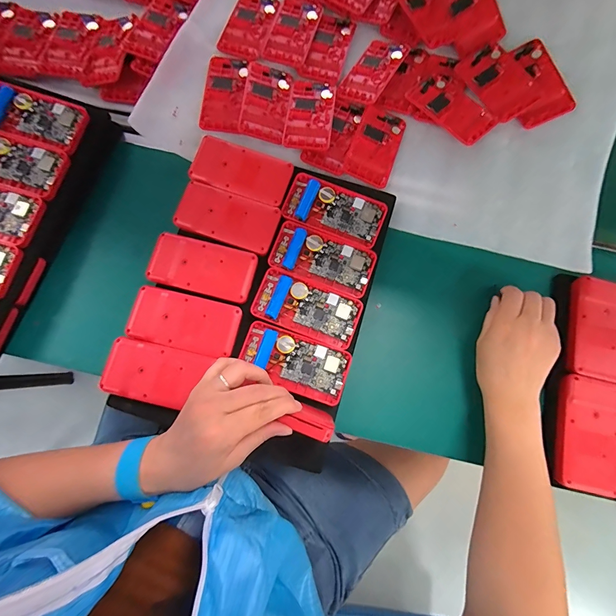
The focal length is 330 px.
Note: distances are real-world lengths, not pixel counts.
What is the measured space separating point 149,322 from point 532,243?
466 mm

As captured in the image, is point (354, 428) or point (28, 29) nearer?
point (354, 428)

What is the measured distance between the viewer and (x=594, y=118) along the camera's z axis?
41.9 centimetres

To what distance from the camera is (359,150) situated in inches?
17.15

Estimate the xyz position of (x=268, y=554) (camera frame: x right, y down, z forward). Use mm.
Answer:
(-30, 191, 257)

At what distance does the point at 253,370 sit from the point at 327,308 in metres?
0.121

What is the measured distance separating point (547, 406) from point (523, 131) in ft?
1.156

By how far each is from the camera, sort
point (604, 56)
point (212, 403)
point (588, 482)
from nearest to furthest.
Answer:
point (212, 403), point (588, 482), point (604, 56)

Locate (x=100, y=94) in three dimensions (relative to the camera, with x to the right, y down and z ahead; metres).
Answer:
(-0.275, -0.283, 0.441)

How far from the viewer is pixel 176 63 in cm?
43.9

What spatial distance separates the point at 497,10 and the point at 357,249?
1.338 ft

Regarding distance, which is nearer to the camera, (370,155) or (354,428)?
(354,428)

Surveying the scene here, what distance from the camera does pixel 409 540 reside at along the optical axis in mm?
982

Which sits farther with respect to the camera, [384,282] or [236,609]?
[384,282]

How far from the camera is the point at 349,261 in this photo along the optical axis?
404 millimetres

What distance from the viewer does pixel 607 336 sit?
38.7 centimetres

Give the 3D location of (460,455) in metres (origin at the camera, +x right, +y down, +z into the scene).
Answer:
(0.171, 0.166, 0.375)

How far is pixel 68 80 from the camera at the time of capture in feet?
1.450

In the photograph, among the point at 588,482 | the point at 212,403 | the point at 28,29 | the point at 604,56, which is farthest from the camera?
the point at 28,29

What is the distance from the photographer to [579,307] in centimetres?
39.2

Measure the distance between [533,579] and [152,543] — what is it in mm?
340

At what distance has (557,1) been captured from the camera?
42.4 centimetres

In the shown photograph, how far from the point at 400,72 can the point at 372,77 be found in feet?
0.133
